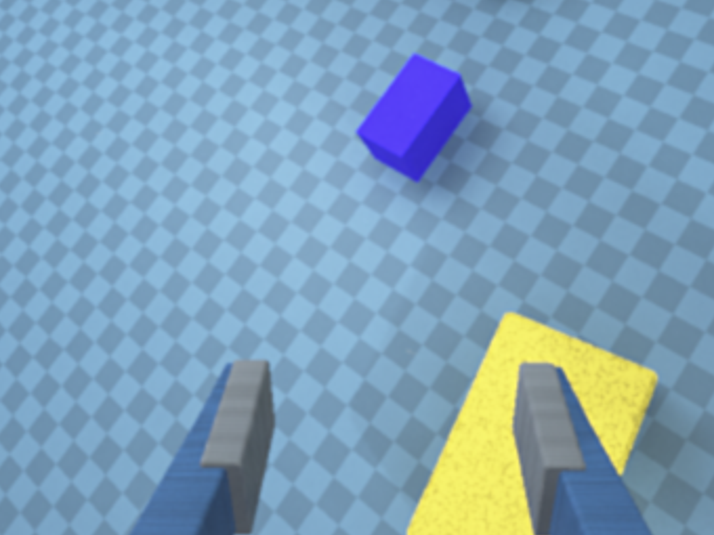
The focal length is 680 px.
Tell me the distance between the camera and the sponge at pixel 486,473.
24.7 cm
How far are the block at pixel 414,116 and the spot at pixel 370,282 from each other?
8.0 cm
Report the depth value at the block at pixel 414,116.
30.4 cm
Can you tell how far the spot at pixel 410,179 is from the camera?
32.8 cm
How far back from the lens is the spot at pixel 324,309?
32.2 cm
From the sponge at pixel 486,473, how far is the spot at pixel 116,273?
22.5 cm
